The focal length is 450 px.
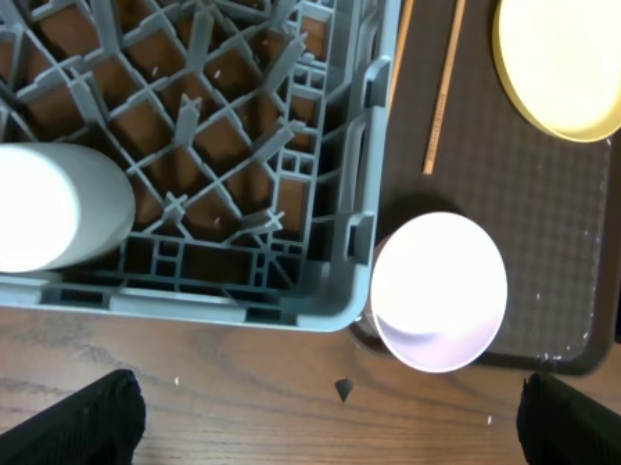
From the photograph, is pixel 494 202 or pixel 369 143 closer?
pixel 369 143

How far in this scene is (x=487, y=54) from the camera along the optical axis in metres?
0.412

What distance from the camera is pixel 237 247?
31.7cm

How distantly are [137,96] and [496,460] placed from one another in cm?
42.4

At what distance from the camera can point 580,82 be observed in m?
0.445

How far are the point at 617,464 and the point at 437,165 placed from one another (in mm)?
346

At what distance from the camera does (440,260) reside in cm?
37.2

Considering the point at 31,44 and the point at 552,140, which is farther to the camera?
the point at 552,140

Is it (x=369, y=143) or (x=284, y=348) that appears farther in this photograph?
(x=284, y=348)

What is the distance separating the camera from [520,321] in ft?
1.355

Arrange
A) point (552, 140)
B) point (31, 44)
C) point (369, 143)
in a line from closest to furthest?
point (369, 143)
point (31, 44)
point (552, 140)

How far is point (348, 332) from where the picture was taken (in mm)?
359

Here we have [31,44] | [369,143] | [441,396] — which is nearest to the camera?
[369,143]

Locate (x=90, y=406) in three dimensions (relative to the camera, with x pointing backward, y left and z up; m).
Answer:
(-0.077, 0.037, -0.030)

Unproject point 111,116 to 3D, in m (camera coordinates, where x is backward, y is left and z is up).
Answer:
(-0.299, 0.130, 0.076)

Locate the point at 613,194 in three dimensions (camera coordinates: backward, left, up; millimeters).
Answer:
(-456, -315, 40)

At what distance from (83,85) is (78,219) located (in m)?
0.068

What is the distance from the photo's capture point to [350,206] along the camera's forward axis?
0.278m

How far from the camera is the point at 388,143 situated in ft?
1.230

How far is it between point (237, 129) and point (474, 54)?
23.6 centimetres

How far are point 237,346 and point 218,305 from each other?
10.7cm

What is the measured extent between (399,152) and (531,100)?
0.510ft

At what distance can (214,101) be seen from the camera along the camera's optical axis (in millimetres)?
322
